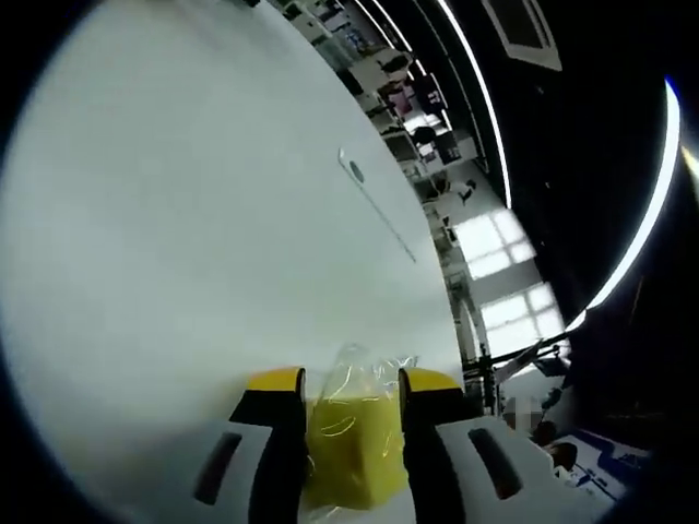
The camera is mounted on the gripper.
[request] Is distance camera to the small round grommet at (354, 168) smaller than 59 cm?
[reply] Yes.
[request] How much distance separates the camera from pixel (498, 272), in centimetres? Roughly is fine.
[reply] 435 cm.
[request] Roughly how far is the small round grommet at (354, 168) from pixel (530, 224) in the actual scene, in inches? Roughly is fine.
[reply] 213 in.
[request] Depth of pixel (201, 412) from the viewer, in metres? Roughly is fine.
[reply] 0.07 m.
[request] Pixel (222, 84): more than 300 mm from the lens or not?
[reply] No.
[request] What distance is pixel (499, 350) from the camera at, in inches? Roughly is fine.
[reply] 142 in.
